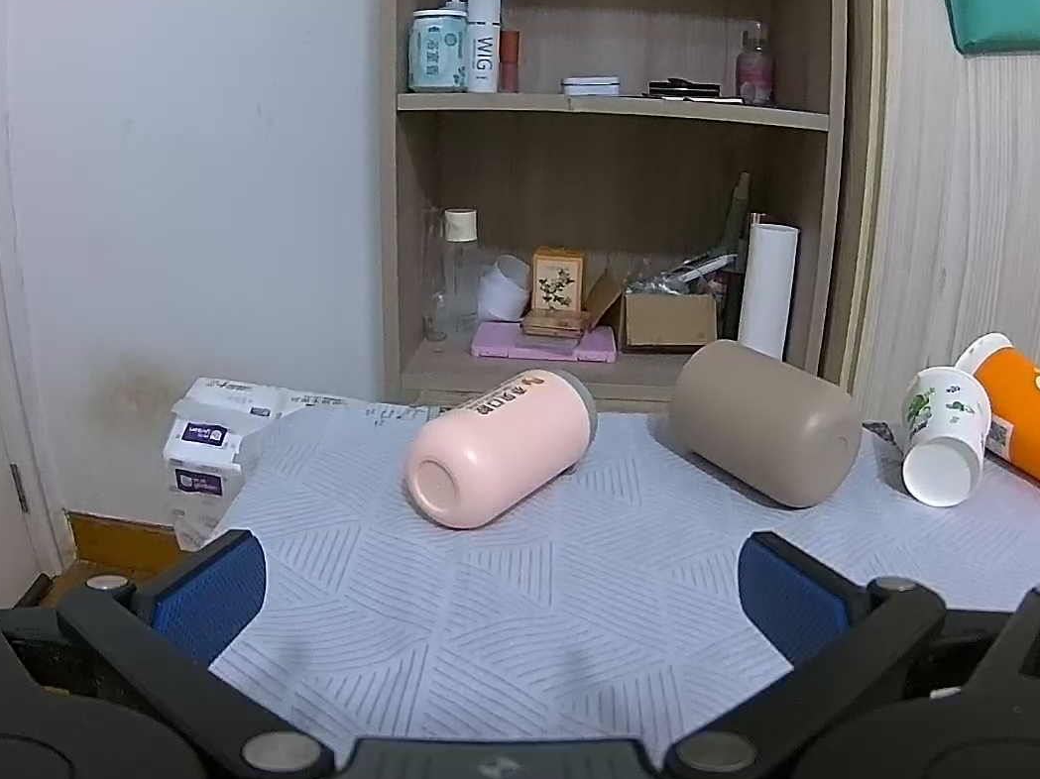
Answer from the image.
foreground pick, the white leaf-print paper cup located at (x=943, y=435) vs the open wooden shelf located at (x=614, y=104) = the white leaf-print paper cup
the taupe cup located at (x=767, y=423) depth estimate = 15.7 in
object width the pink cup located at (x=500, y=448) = 2.4 in
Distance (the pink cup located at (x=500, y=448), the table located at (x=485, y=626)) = 3.8 in
